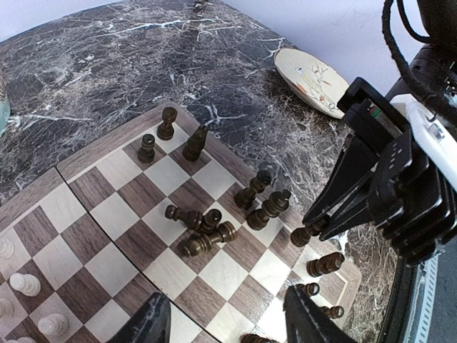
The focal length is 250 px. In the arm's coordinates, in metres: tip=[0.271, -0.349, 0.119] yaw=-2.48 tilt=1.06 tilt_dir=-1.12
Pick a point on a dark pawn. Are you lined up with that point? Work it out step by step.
Dark pawn: at (245, 196)
Where the gripper would land, going straight down: (188, 309)
Error right in the image ~ 0.042 m
Error up in the image ~ 0.093 m
Image right, in the arm's axes = (cos(yaw), sin(yaw)) = (cos(-2.48), sin(-2.48)) = (-0.789, -0.614)
Image up, in the arm's axes = (-sin(yaw), cos(yaw)) = (0.614, -0.789)
Move = error right * image right + error up * image up = 0.042 * (-0.789, -0.614) + 0.093 * (0.614, -0.789) = (0.024, -0.099) m
New position = tip + move = (0.271, -0.349) + (0.024, -0.099) = (0.295, -0.448) m
Length of the move = sqrt(0.024**2 + (-0.099)**2) = 0.102 m
Lined up (within 0.02 m)? 0.102 >= 0.02, so no
